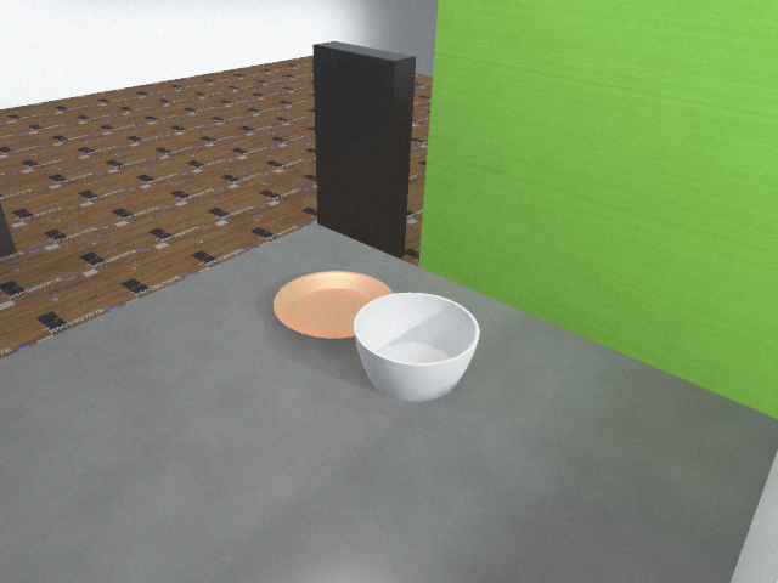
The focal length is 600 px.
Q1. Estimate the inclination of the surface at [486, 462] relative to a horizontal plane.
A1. 0°

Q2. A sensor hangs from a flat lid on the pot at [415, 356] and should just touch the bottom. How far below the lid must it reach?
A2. 62 millimetres

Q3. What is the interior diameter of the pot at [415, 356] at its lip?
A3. 133 millimetres

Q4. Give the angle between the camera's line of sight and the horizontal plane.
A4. 32°

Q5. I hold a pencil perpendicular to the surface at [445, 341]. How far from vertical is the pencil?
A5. 71°

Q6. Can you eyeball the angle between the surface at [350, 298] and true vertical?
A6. 90°

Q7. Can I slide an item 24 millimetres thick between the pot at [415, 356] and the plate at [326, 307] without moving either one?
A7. no

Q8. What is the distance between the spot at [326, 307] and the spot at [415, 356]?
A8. 151 millimetres

